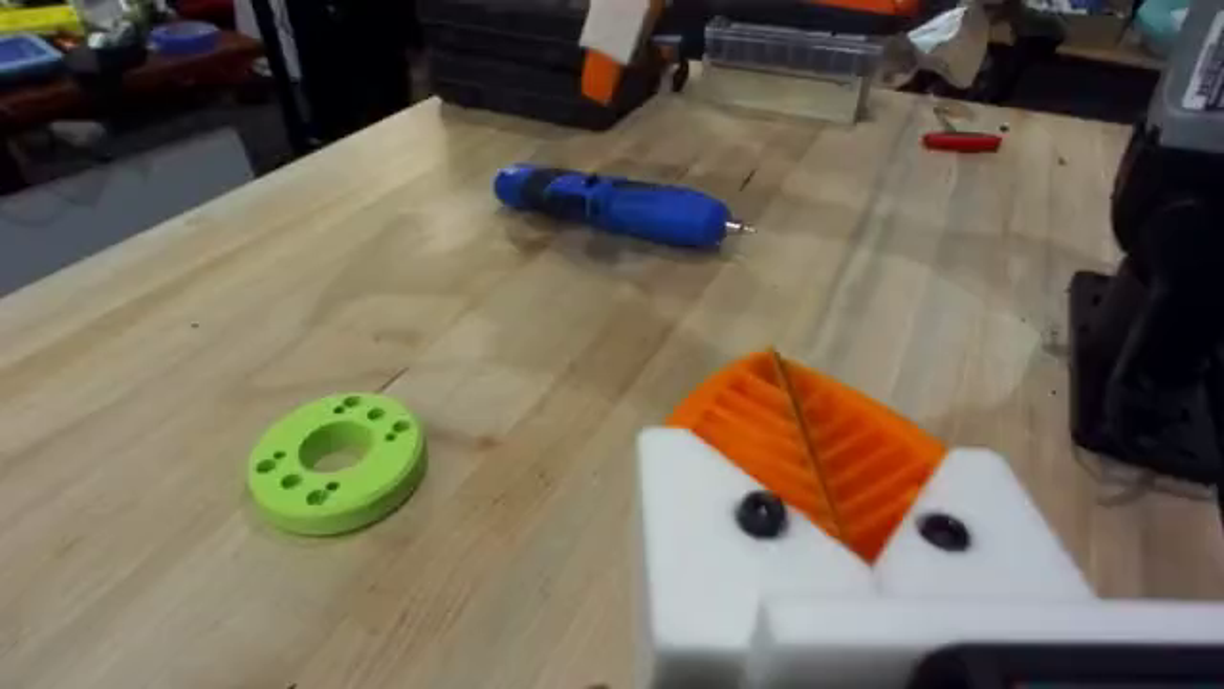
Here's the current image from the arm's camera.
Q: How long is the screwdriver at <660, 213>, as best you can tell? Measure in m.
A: 0.225 m
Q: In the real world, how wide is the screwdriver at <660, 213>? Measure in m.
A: 0.042 m
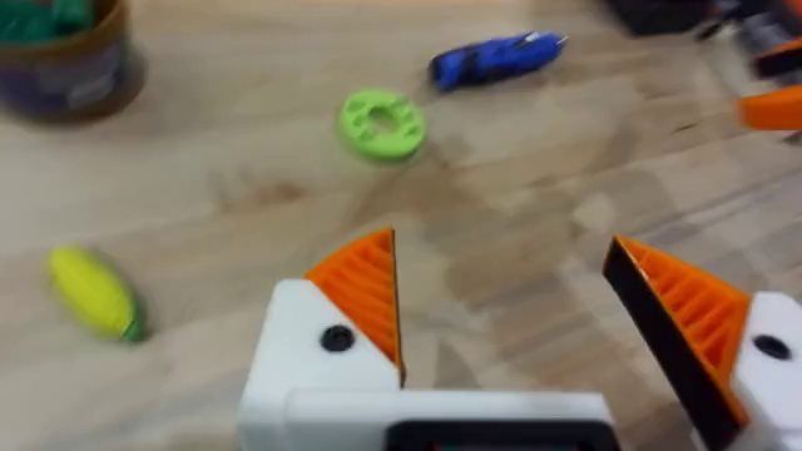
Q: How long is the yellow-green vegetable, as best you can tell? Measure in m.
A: 0.090 m
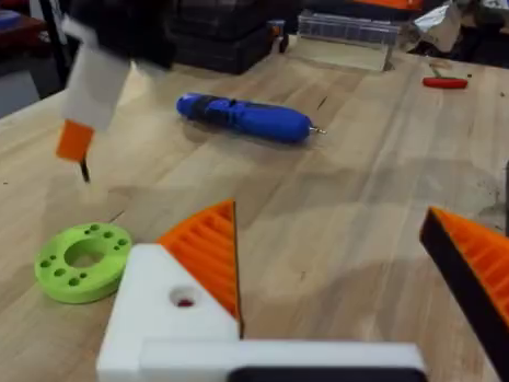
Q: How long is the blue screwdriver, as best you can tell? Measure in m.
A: 0.227 m
